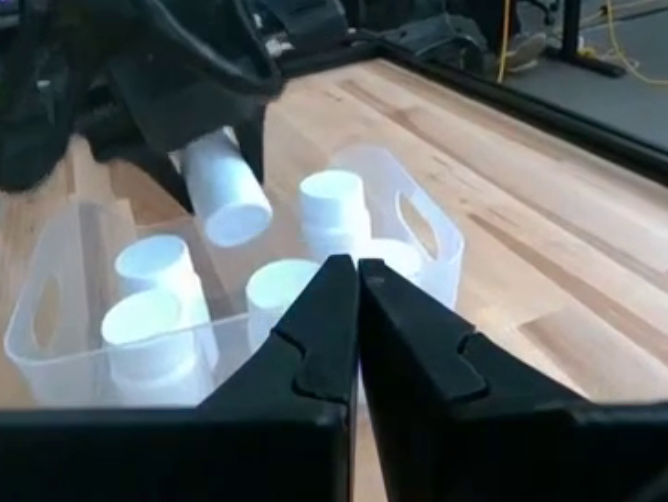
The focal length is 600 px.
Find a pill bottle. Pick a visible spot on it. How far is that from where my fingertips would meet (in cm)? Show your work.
Where the fingertips would meet: pixel (365, 279), depth: about 10.9 cm
Pill bottle: pixel (226, 191), depth: about 31.5 cm
Ahead = object depth - fingertip depth = 31.5 - 10.9 = 20.6 cm
Right of the fingertips: about -5.4 cm
Down from the fingertips: about -1.2 cm
Distance = sqrt(ahead^2 + right^2 + down^2) = sqrt(20.6^2 + (-5.4)^2 + (-1.2)^2) = 21.3 cm
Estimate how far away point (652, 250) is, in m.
0.366
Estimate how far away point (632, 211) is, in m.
0.408
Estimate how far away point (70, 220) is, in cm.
33.6
